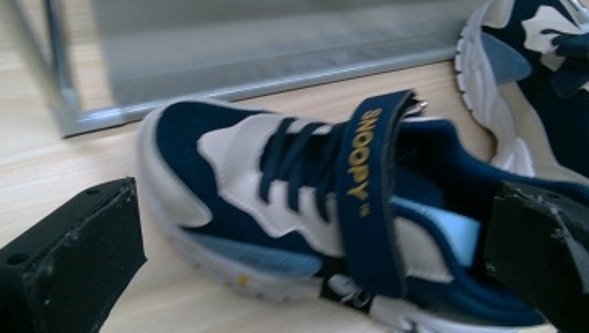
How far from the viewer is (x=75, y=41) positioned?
0.234m

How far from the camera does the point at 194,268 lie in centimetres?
18.9

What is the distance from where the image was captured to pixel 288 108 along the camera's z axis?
0.250m

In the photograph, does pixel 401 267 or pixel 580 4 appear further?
pixel 580 4

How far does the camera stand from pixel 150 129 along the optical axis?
0.169 m

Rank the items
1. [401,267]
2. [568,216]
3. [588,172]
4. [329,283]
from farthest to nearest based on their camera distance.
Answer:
[588,172], [329,283], [401,267], [568,216]

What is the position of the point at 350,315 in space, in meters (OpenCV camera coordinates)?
(0.031, 0.084, 0.197)

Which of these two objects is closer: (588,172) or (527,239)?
(527,239)

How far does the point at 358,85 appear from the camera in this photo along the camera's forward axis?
0.896ft

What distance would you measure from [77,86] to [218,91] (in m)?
0.089

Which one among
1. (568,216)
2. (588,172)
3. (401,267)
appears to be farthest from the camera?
(588,172)

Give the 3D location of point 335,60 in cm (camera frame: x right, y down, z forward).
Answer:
(3.1, -8.0, 27.0)

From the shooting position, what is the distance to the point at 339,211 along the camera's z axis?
0.135 metres

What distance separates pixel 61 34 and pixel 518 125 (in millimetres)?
310

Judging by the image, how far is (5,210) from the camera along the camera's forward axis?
0.181 m

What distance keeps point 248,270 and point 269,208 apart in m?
0.036

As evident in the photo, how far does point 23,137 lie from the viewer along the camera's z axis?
199 millimetres

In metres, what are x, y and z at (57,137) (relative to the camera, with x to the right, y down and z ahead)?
(-0.141, -0.017, 0.204)

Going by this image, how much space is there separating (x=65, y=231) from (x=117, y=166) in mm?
153

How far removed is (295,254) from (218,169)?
52mm

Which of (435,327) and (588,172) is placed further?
(588,172)

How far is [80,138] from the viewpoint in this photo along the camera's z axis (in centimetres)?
20.7

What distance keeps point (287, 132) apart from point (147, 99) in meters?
0.106
